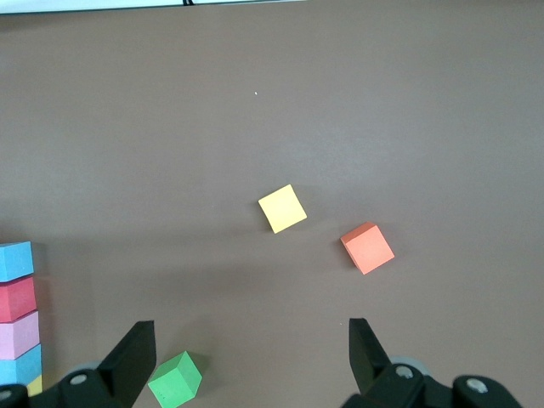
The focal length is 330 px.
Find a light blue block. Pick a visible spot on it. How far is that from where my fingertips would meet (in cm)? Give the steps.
Where the fingertips would meet: pixel (252, 325), depth ≈ 16.4 cm
Light blue block: pixel (15, 255), depth ≈ 57.7 cm
Forward = object depth - fingertip depth = 57.7 - 16.4 = 41.3 cm
Right of the fingertips ≈ -44.7 cm
Down from the fingertips ≈ 2.9 cm
Total distance = √(forward² + right² + down²) = √(41.3² + (-44.7)² + 2.9²) = 60.9 cm
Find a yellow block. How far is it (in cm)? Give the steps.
Pixel: (284, 212)
Opposite edges: (273, 192), (291, 225)
Apparent span = √((291 - 273)² + (225 - 192)²) = 38 px
Actual span ≈ 6.2 cm
Depth = focal length · actual span / apparent span = 330 · 6.2 / 38 = 53.8 cm
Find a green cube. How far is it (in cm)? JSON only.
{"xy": [174, 382], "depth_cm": 56.1}
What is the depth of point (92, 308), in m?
0.618
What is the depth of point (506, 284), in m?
0.604
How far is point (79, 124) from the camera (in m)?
0.603
